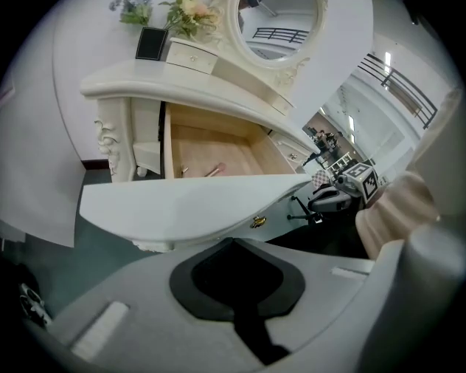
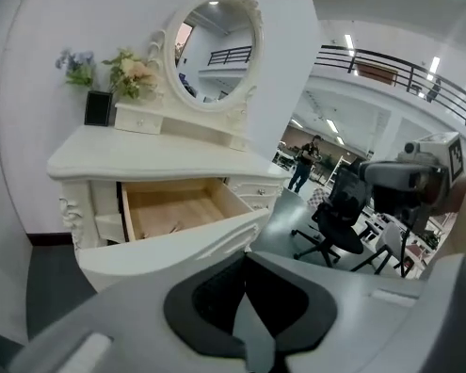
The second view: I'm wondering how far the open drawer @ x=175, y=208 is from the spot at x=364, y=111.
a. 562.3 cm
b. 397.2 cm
b.
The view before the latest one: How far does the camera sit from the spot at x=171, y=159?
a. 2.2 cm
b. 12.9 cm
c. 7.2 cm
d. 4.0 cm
b.
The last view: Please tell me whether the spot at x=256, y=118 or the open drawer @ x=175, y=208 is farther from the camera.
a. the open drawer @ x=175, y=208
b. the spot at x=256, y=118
b.
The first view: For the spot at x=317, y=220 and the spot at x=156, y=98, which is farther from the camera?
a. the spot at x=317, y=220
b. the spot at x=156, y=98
a.
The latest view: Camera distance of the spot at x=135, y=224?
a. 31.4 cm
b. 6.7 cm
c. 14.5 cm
a.
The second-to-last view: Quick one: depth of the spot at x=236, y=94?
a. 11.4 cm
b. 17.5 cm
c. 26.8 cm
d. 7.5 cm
c.
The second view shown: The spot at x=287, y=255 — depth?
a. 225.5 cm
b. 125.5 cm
b.
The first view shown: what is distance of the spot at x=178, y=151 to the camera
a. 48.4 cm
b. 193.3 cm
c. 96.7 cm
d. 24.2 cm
d.
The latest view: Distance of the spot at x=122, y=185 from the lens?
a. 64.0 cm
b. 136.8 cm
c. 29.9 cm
c.
